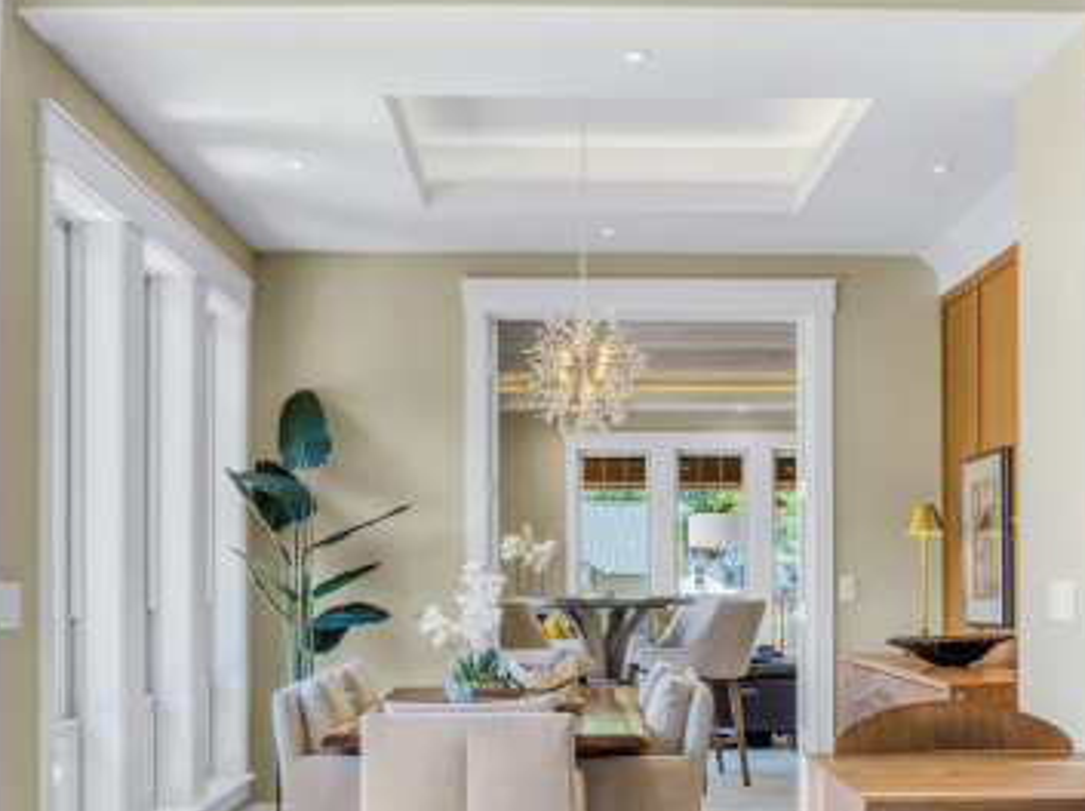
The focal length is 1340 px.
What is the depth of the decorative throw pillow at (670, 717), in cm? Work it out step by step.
Opposite edges: (674, 669), (658, 756)
Physical size ~ 26.8 cm
Size in the image = sqrt((674 - 658)**2 + (756 - 669)**2) = 88 px
Depth = focal length * physical size / size in the image = 1340 * 26.8 / 88 = 408.1 cm
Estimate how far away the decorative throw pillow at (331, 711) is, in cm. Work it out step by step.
Opposite edges: (303, 680), (321, 749)
Physical size ~ 22.1 cm
Size in the image = sqrt((321 - 303)**2 + (749 - 680)**2) = 71 px
Depth = focal length * physical size / size in the image = 1340 * 22.1 / 71 = 417.1 cm
